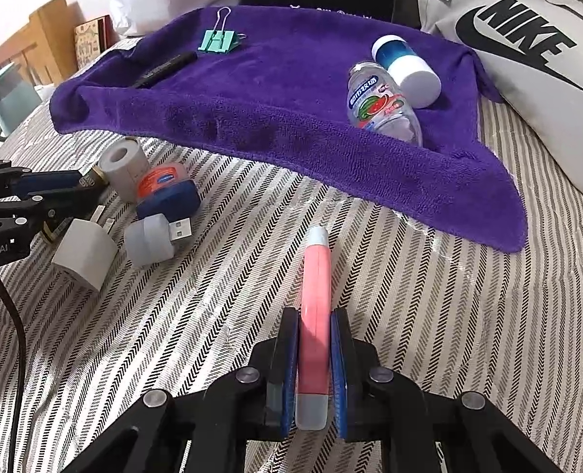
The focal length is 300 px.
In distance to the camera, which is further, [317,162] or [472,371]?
[317,162]

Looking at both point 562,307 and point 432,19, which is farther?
point 432,19

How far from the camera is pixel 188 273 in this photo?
0.462 feet

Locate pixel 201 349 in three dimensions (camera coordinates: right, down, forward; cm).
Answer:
(-4.0, 4.9, 12.1)

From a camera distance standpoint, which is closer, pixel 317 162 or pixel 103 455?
pixel 103 455

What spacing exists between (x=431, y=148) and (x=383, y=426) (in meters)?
0.172

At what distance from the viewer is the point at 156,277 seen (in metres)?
0.140

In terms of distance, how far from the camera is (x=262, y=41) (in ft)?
0.904

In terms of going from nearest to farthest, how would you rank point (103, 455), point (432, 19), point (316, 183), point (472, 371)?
point (103, 455) → point (472, 371) → point (316, 183) → point (432, 19)

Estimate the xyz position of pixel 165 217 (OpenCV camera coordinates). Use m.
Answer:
(-0.063, -0.010, 0.140)

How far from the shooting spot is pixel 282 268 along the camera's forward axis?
0.140 meters

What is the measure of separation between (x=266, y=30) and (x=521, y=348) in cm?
36.7

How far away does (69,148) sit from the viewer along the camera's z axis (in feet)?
0.694

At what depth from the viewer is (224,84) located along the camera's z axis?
22.5 centimetres

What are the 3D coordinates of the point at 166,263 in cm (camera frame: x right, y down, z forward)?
(-6.4, 1.4, 14.4)

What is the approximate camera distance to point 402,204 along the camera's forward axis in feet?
0.489

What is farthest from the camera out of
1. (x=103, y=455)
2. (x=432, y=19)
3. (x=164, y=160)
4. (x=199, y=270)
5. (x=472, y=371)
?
(x=432, y=19)

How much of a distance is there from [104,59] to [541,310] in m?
0.412

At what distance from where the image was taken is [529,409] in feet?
0.298

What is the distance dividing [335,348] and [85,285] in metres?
0.135

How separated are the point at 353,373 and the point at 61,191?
0.604 feet

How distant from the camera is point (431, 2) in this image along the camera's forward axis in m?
0.226

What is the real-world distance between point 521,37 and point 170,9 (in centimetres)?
41.8
